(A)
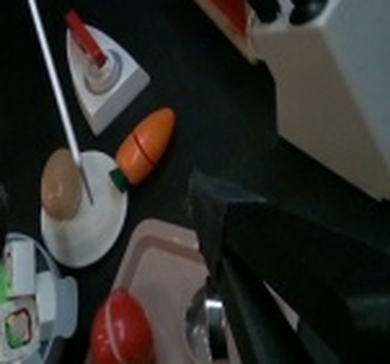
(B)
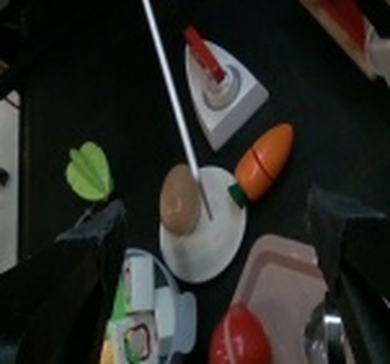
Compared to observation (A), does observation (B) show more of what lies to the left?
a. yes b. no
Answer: a
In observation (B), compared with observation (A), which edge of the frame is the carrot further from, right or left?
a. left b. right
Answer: a
